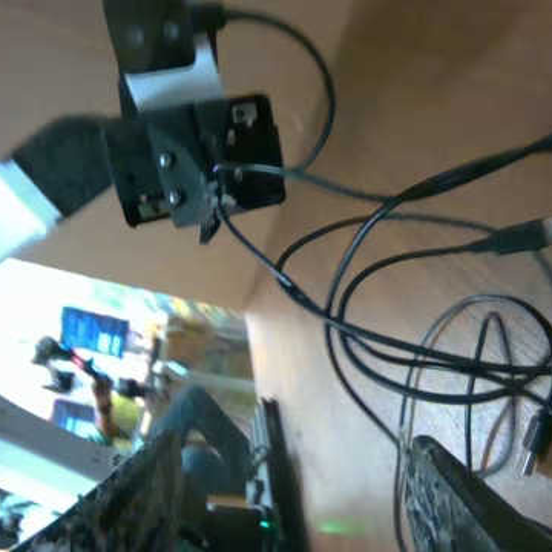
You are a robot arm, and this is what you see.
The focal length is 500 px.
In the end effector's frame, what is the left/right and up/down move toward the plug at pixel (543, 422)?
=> right by 129 millimetres, down by 109 millimetres
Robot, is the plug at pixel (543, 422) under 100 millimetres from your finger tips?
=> no
